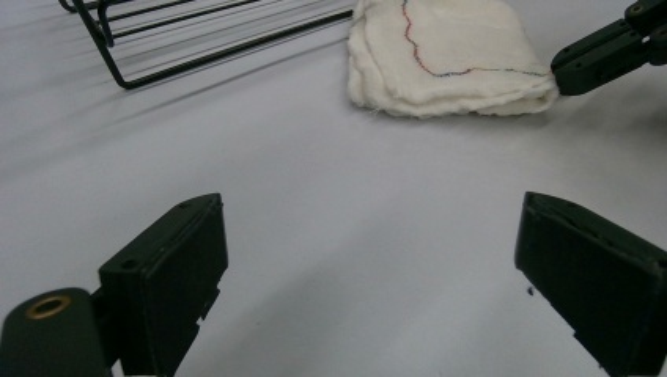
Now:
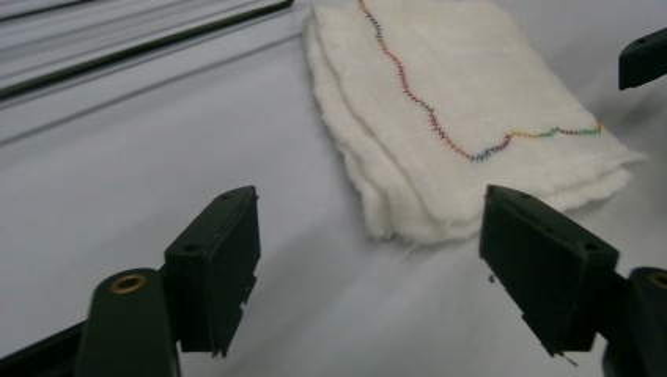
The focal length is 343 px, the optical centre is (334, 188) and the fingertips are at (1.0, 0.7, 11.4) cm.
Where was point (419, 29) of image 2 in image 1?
[436, 10]
